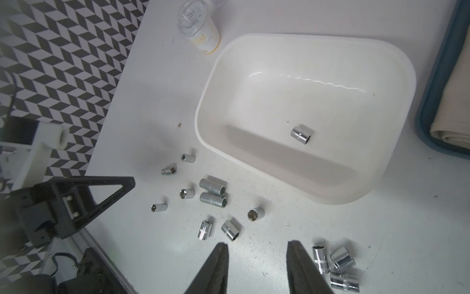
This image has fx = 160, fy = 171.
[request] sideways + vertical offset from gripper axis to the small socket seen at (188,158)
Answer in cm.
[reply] The gripper should go 10.5cm left and 5.8cm down.
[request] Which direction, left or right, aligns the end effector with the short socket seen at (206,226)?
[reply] From what I can see, left.
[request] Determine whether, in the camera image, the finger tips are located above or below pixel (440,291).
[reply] In the camera image, the finger tips are above pixel (440,291).
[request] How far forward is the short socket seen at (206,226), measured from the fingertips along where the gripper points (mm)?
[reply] Approximately 125mm.
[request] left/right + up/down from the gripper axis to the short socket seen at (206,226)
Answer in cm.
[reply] You'd move 6.4cm left and 13.1cm down.
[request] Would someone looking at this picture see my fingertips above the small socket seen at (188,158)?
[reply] No.
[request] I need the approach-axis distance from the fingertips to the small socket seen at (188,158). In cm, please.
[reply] About 20.3cm.
